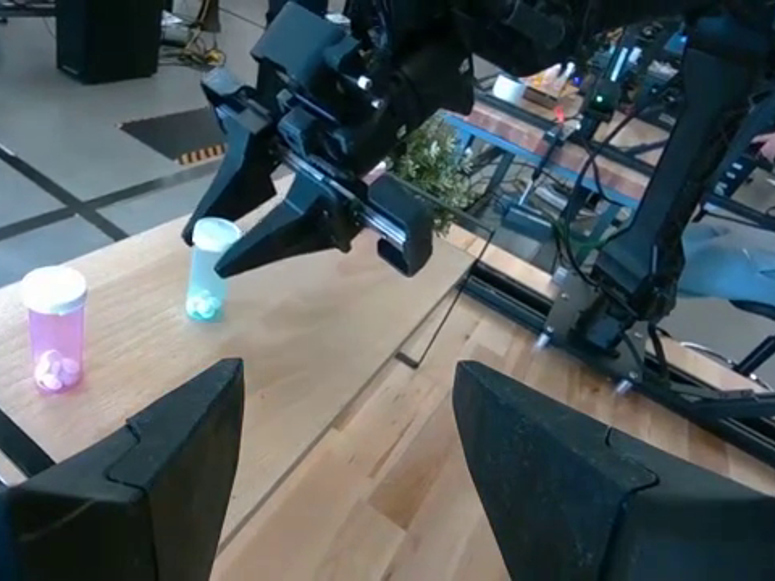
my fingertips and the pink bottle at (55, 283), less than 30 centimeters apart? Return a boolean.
True
